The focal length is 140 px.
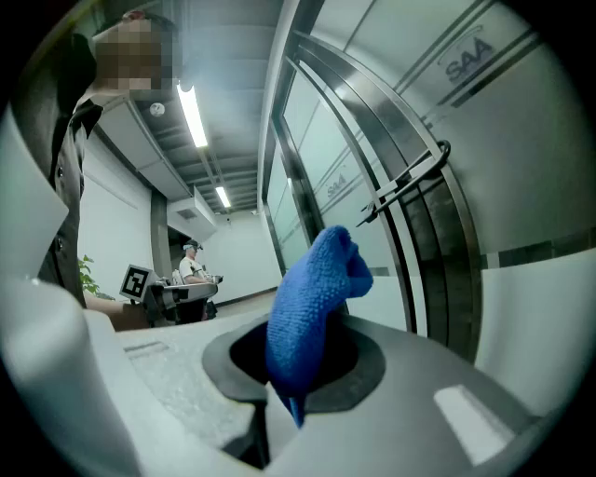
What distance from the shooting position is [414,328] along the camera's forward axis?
0.40 m

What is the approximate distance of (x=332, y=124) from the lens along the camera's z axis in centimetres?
67.4

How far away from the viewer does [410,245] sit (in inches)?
17.44

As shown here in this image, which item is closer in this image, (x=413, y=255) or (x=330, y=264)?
(x=330, y=264)

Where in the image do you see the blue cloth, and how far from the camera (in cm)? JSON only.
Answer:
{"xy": [312, 303], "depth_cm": 7.3}

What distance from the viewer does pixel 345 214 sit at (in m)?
0.81

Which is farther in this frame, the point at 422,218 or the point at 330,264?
the point at 422,218

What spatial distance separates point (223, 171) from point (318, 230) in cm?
331.3

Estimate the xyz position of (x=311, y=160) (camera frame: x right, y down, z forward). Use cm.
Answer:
(10.4, -60.2, 101.5)

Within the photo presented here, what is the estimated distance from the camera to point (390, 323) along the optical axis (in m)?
0.60

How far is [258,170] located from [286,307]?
12.633ft

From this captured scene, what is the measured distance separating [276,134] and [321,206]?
3.363 ft

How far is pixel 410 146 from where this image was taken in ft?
1.16

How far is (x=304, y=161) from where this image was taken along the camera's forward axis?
110.9cm

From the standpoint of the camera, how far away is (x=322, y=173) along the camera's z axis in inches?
36.29

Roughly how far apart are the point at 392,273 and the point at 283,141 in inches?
59.97

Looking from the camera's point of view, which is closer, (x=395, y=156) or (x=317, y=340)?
(x=317, y=340)

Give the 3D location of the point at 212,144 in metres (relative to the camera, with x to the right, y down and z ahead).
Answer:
(-1.751, -1.905, 2.313)
